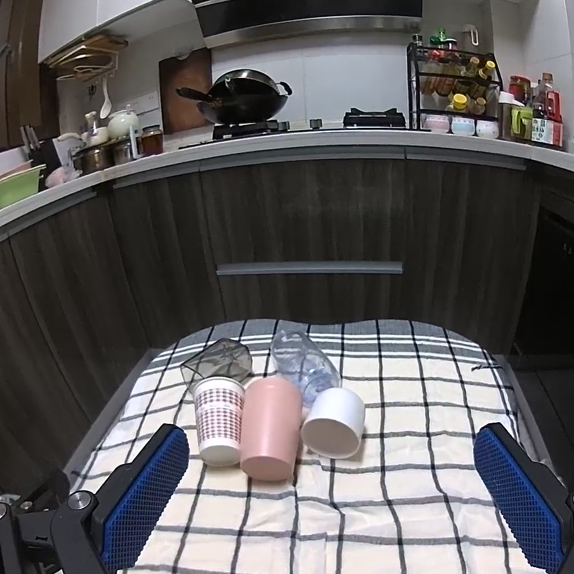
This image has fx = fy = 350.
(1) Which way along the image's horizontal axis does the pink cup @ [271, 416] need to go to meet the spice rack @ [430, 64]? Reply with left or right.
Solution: right
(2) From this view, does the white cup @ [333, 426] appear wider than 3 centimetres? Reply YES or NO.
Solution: YES
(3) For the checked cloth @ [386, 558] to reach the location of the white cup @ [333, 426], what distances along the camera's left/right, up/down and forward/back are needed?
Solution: 5.1 centimetres left / 11.6 centimetres up / 8.6 centimetres forward
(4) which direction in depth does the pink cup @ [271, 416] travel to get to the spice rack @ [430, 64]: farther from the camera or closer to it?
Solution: farther
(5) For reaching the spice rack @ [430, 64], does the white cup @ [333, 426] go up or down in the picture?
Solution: up
